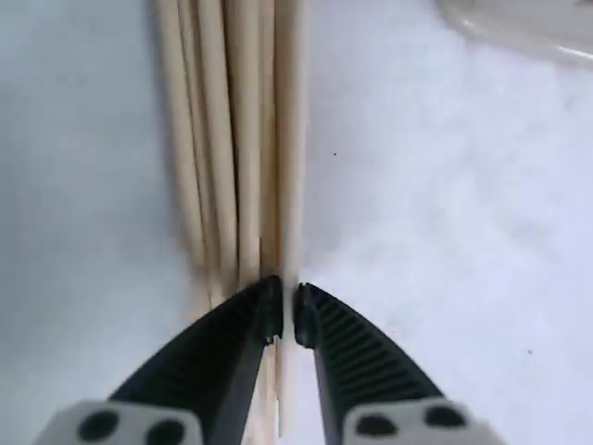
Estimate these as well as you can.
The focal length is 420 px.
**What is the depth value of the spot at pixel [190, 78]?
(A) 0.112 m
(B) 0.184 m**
A

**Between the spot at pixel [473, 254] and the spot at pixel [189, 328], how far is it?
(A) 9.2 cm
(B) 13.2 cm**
A

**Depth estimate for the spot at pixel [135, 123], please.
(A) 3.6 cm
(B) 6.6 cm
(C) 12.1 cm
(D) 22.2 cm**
C

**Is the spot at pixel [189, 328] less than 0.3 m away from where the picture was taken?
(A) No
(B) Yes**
B

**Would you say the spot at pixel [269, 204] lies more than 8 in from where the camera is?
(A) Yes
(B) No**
B

